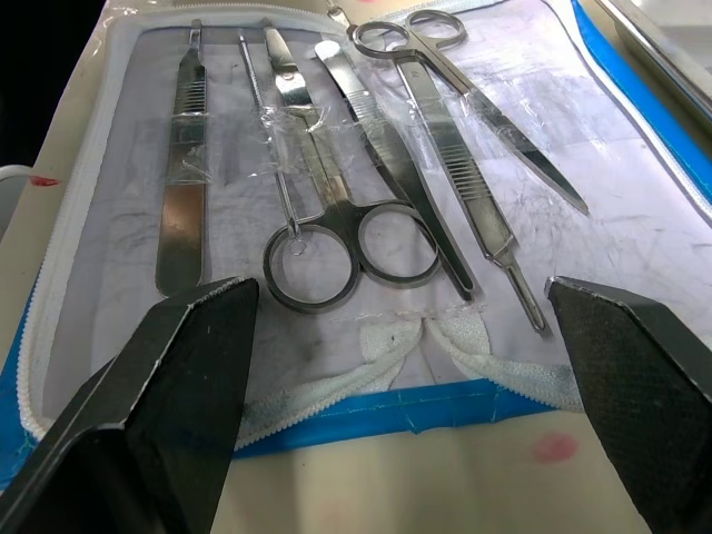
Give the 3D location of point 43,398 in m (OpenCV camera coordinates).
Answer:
(-0.059, 0.026, 0.082)

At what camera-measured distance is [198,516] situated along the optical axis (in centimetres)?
6.6

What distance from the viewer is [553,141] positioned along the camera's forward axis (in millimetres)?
130

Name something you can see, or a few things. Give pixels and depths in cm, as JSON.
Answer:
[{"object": "instruments", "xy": [394, 155], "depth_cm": 12.8}]

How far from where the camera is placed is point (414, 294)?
10.2cm

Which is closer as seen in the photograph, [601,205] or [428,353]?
[428,353]

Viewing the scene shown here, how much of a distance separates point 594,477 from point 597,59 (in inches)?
5.63

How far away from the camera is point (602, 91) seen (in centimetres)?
14.4

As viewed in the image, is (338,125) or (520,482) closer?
(520,482)

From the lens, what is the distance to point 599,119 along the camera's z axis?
0.14 m

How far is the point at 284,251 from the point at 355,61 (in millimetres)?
89

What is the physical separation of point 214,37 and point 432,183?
0.11 meters

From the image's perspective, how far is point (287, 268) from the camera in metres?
0.11

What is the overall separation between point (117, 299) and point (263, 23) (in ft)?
0.43

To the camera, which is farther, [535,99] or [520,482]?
[535,99]

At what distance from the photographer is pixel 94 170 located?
0.12 meters

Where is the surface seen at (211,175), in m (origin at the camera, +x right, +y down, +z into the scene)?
(-0.040, -0.025, 0.122)

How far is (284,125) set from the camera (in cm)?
13.4
